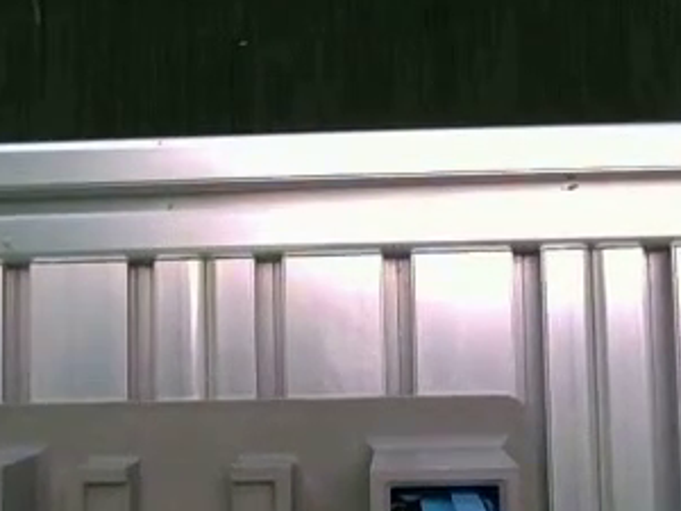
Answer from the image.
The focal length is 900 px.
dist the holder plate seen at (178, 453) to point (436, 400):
0.076 meters
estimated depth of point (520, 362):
0.266 meters
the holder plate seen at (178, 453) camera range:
0.260 meters
